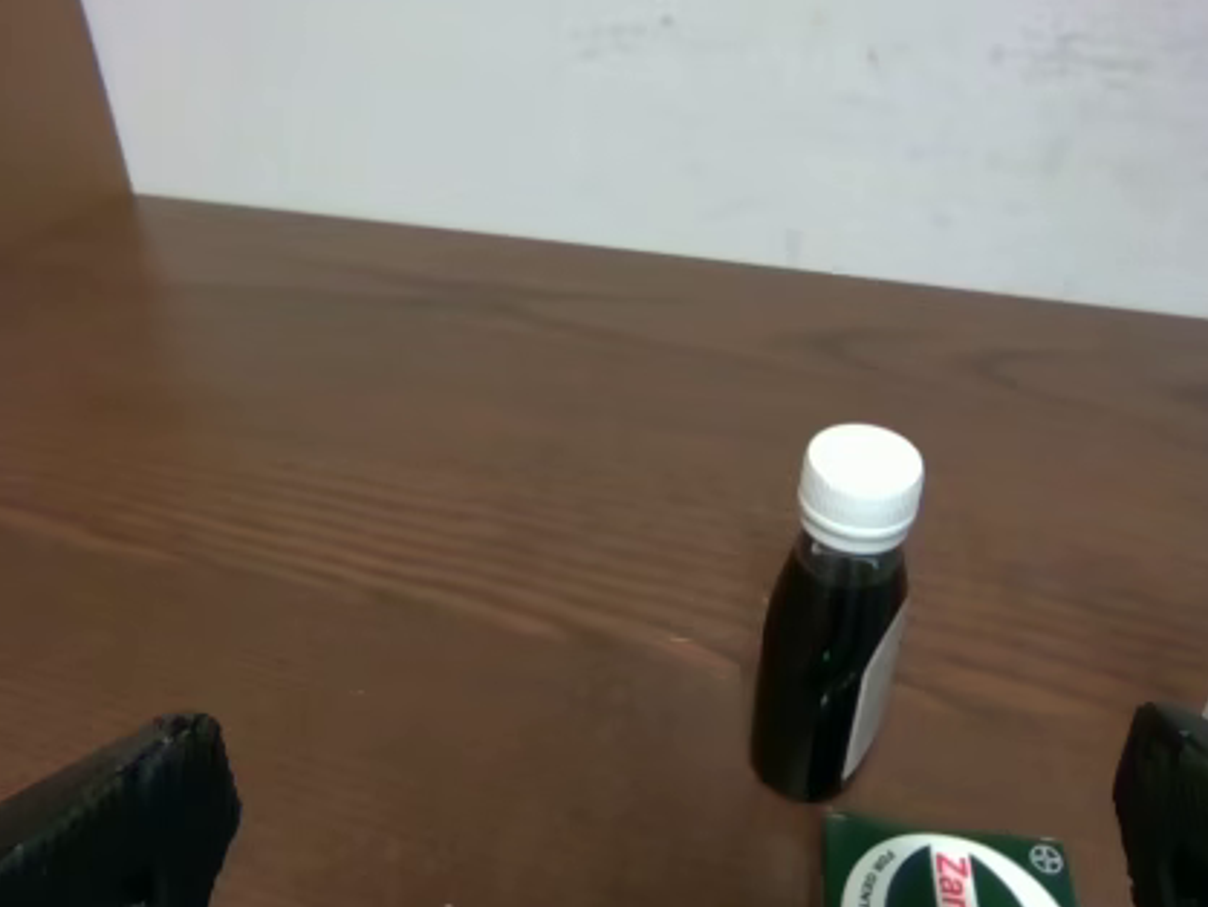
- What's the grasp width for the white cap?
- Around 28 mm, I'd say.
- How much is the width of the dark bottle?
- Maybe 36 mm.
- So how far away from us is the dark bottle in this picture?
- About 240 mm from the camera.
